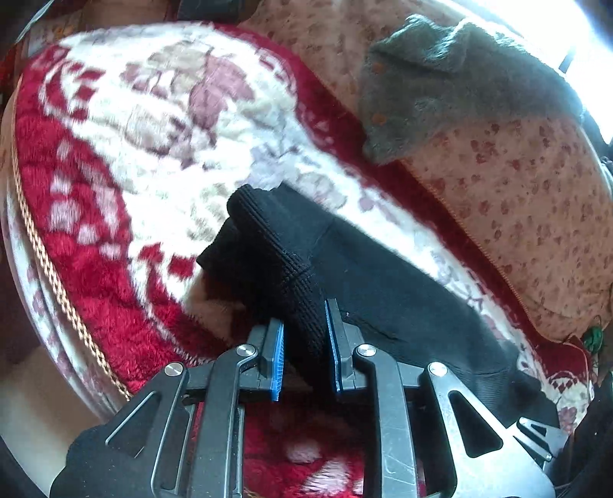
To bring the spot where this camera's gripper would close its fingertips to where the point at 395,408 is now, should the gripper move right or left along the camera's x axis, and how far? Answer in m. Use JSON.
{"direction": "right", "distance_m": 0.026}

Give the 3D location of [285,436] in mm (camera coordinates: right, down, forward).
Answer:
(-11, 107, 105)

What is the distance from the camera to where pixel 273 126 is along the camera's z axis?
30.5 cm

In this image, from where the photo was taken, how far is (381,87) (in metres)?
0.355

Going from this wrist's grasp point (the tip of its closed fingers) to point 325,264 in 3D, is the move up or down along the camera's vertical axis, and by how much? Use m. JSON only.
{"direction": "up", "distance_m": 0.026}

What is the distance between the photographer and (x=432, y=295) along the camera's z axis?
18.2cm

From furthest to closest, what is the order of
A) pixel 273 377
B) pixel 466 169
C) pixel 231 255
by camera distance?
pixel 466 169
pixel 231 255
pixel 273 377

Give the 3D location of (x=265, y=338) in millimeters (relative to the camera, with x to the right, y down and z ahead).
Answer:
(-15, 35, 89)

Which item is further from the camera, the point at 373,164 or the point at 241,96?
the point at 373,164

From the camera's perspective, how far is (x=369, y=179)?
37.6cm

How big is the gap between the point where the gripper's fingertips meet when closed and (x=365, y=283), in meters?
0.055

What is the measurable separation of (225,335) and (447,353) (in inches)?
6.72

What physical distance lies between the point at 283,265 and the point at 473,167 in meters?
0.478

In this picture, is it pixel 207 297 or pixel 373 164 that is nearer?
pixel 207 297

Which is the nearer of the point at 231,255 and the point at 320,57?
the point at 231,255

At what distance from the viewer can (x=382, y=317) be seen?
0.491ft

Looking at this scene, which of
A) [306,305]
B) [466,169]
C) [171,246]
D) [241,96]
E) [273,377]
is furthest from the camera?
[466,169]

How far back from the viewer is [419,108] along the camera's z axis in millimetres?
329

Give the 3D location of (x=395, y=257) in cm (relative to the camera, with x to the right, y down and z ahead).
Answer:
(8.0, 0.6, 19.3)

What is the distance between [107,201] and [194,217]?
81 millimetres

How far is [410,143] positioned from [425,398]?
0.423 meters

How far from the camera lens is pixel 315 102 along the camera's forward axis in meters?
0.376

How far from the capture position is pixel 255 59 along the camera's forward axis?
0.903 feet

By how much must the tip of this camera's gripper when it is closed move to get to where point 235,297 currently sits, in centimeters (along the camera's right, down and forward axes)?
(-4.4, -0.4, 1.5)

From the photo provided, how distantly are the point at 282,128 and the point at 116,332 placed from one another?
13.02 inches

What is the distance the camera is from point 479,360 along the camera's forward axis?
0.160m

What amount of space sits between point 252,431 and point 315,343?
7.2cm
